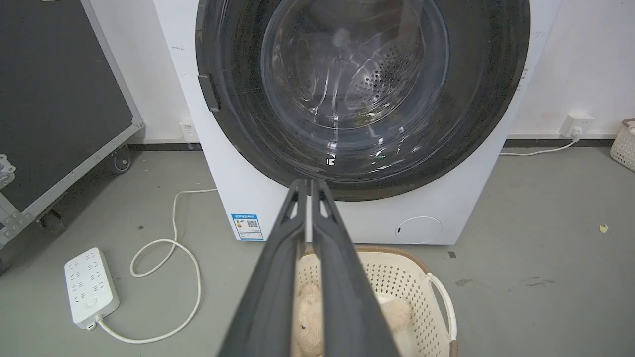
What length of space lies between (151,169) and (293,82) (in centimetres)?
92.7

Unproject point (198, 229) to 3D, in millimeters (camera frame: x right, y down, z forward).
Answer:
(-371, 181, 767)

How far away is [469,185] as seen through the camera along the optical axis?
514mm

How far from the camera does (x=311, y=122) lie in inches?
19.77

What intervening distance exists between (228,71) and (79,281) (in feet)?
2.292

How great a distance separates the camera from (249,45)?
38.2cm

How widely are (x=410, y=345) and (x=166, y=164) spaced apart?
3.660 feet

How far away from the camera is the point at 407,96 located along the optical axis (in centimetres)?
45.8

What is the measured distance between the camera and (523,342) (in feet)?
1.563

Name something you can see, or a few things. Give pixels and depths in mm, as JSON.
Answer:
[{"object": "black wheeled case", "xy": [59, 99], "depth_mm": 734}]

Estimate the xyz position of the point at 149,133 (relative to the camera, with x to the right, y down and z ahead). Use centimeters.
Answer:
(-77.6, -18.6, 112.0)

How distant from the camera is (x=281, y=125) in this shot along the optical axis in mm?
470

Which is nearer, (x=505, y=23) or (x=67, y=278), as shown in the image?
(x=505, y=23)

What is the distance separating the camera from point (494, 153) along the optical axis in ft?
1.528

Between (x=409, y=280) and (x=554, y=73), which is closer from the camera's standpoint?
(x=409, y=280)

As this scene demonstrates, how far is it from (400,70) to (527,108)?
83.6 cm

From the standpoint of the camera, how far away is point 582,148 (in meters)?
0.976
